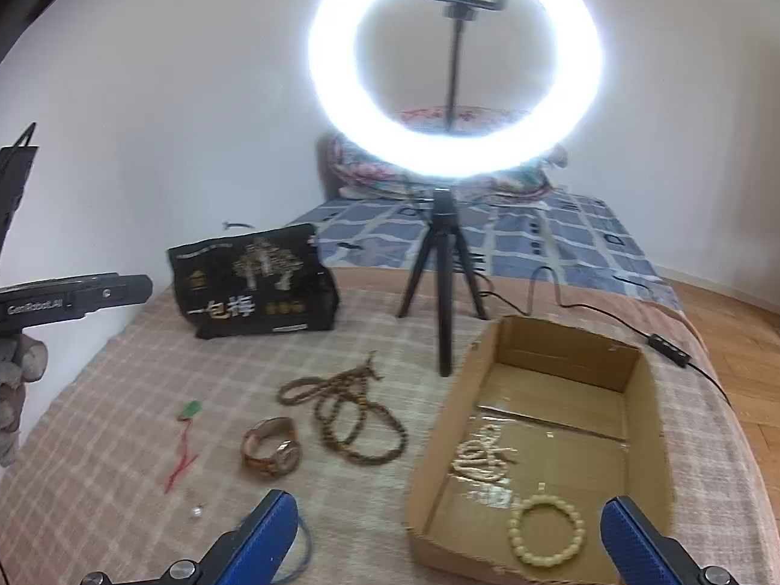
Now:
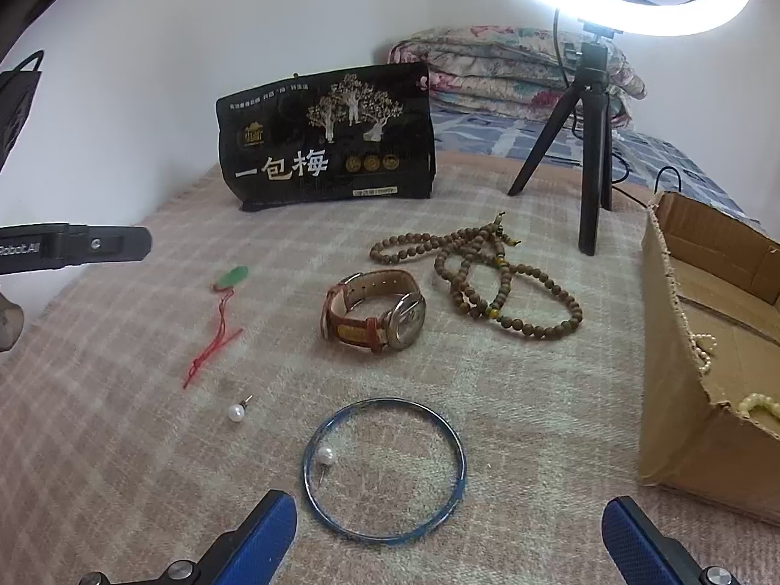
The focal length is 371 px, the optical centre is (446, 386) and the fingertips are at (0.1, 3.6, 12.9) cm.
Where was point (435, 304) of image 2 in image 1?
[311, 439]
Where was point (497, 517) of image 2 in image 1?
[326, 575]
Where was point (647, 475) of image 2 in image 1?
[415, 559]
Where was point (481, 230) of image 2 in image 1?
[353, 371]
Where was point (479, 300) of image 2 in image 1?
[336, 437]
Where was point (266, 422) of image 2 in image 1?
[212, 518]
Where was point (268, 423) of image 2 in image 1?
[213, 519]
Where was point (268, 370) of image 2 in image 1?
[213, 484]
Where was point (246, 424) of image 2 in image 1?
[202, 518]
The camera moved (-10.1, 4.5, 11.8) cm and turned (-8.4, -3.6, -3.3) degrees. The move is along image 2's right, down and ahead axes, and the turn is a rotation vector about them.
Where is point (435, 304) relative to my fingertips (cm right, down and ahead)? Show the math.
Same point in image 1: (311, 439)
Lens distortion: too large to triangulate
Depth by eye ≈ 22.8 cm
Right of the camera = (x - centre x) · depth / focal length = (435 - 446) · 22.8 / 371 = -0.7 cm
Down from the camera = (y - centre y) · depth / focal length = (304 - 386) · 22.8 / 371 = -5.0 cm
Offset = (right, down, depth) - fingertips = (-0.7, -5.0, 22.8) - (0.1, 3.6, 12.9) = (-0.8, -8.6, 9.9) cm
Between the fingers? no
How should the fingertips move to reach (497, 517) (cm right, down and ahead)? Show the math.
Same point in image 1: (326, 575)
Lens distortion: too large to triangulate
Depth by eye ≈ 14.2 cm
Right of the camera ≈ 2.1 cm
Down from the camera ≈ 5.3 cm
Offset = (right, down, depth) - fingertips = (2.1, 5.3, 14.2) - (0.1, 3.6, 12.9) = (2.0, 1.7, 1.3) cm
Between the fingers? no
